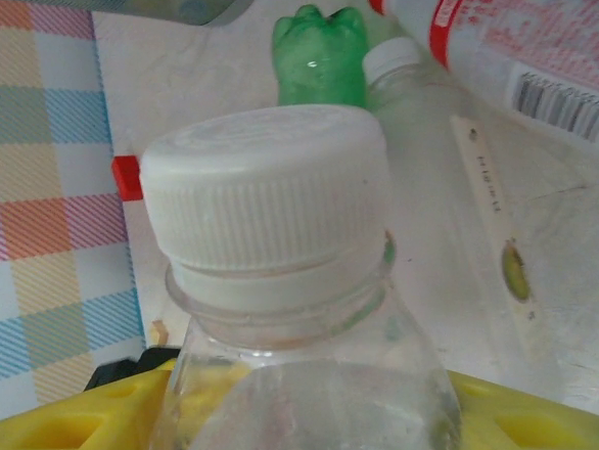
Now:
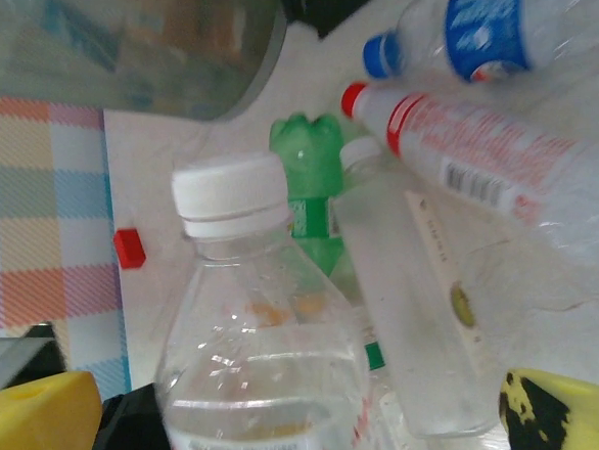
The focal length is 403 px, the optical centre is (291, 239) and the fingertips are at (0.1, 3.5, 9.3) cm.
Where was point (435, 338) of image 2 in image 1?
[478, 311]
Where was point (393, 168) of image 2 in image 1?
[436, 81]
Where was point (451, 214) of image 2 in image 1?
[507, 148]
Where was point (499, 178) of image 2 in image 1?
out of view
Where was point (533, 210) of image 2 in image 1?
out of view
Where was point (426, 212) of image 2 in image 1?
[477, 145]
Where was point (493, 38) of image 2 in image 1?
out of view
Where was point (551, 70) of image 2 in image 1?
out of view
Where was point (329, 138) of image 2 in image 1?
[350, 41]
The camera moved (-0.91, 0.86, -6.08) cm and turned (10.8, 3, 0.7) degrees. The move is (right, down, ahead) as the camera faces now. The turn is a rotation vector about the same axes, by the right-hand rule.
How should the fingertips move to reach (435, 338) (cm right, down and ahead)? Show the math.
Match in image 1: (478, 311)
Lens distortion: small
Corrected for the turn = (478, 311) rotated by (-10.8, -3, -0.7) degrees = (463, 388)
Disparity in y = 388 - 338 = 50 px
Pixels from centre = 388 - 239 = 149 px
Depth = (focal length * move down - pixels from centre * move ahead) / disparity = (403 * 0.86 - 149 * (-6.08)) / 50 = (346.58 - (-905.92)) / 50 = 1252.5 / 50 = 25.1 cm
Right of the camera = (x - centre x) * depth / focal length = (435 - 291) * 25.1 / 403 = 9.0 cm
Down from the camera = (y - centre y) * depth / focal length = (338 - 239) * 25.1 / 403 = 6.2 cm
Offset = (right, down, depth) - fingertips = (9.0, 6.2, 25.1) - (0.1, 3.5, 9.3) = (8.9, 2.7, 15.8) cm
If I closed now, would that point be between the fingertips? no
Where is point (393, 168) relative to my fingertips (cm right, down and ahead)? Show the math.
Match in image 1: (436, 81)
Lens distortion: small, but the shift is too small to rely on once the turn is undone
Depth ~ 27.6 cm
Right of the camera = (x - centre x) * depth / focal length = (393 - 291) * 27.6 / 403 = 7.0 cm
Down from the camera = (y - centre y) * depth / focal length = (168 - 239) * 27.6 / 403 = -4.9 cm
Offset = (right, down, depth) - fingertips = (7.0, -4.9, 27.6) - (0.1, 3.5, 9.3) = (6.9, -8.4, 18.3) cm
If I closed now, would that point be between the fingertips? no
